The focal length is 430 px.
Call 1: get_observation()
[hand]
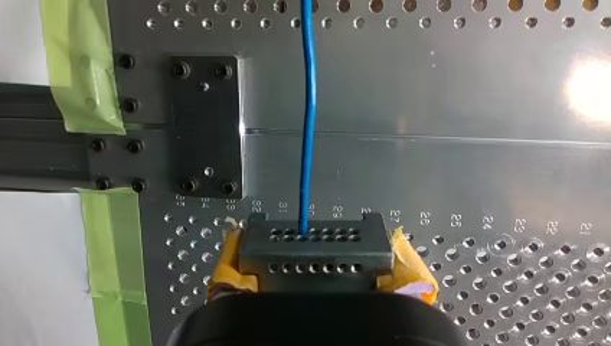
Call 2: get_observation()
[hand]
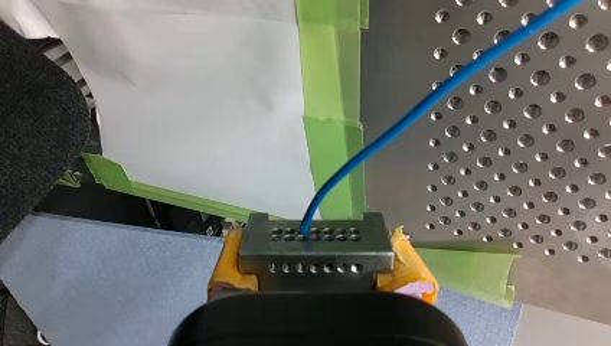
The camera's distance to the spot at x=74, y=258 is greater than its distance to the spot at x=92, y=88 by 0.089 meters.
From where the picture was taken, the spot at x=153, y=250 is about 0.470 meters away.
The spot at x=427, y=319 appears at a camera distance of 0.077 meters.
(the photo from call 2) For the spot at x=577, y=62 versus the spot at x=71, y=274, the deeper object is the spot at x=71, y=274.
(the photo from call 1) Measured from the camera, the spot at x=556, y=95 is 0.262 meters away.
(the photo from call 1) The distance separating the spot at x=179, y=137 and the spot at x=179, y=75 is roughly 0.044 meters.
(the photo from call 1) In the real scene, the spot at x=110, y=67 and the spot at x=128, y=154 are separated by 0.064 meters, point to point.
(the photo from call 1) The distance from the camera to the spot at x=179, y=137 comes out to 0.314 meters.
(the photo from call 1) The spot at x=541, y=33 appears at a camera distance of 0.255 meters.
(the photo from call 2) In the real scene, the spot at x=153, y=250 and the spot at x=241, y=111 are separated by 0.218 meters, point to point.
